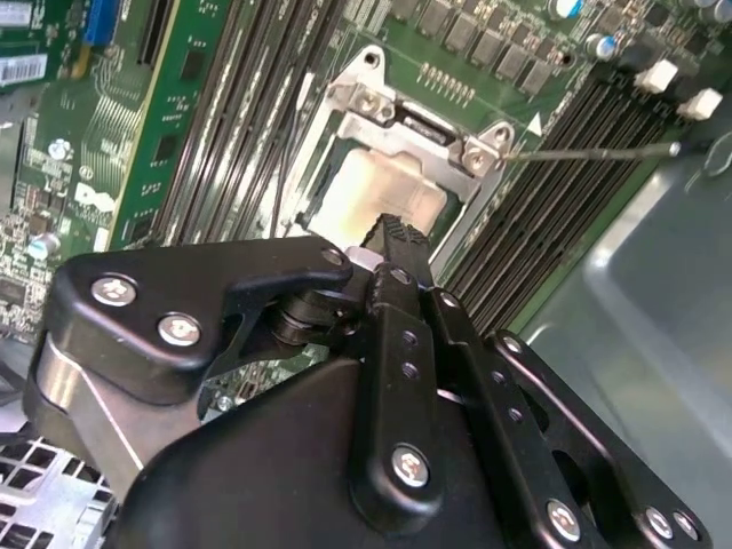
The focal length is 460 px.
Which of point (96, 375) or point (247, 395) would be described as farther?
point (247, 395)

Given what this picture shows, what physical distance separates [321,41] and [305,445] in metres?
0.139

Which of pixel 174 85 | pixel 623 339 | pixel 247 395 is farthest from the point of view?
pixel 247 395

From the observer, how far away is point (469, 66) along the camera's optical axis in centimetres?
16.0

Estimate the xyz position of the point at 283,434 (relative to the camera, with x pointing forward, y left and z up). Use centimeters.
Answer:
(6.6, 1.2, -2.3)

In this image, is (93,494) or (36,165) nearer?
(36,165)

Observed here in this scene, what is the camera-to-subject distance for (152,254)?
0.081m

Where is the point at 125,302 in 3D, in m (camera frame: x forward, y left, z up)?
(0.069, 0.036, -0.005)

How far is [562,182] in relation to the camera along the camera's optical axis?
18.0 cm

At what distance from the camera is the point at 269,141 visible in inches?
6.77

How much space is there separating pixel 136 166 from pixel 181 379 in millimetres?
105

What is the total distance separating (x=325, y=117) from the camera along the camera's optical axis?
0.167 meters

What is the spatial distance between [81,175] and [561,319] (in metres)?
0.209

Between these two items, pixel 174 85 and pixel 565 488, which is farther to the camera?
pixel 174 85

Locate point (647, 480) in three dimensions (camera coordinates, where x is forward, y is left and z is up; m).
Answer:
(0.089, -0.056, -0.041)

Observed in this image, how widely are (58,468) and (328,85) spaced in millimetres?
244

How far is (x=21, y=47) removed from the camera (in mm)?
122

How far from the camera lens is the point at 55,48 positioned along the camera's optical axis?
5.33 inches

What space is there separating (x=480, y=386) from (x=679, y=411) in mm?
87

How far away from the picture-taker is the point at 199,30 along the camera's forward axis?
13.9cm

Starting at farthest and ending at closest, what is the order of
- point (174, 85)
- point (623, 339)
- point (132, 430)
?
point (623, 339) → point (174, 85) → point (132, 430)

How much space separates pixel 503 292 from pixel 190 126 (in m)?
0.147

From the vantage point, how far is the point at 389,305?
0.102 m
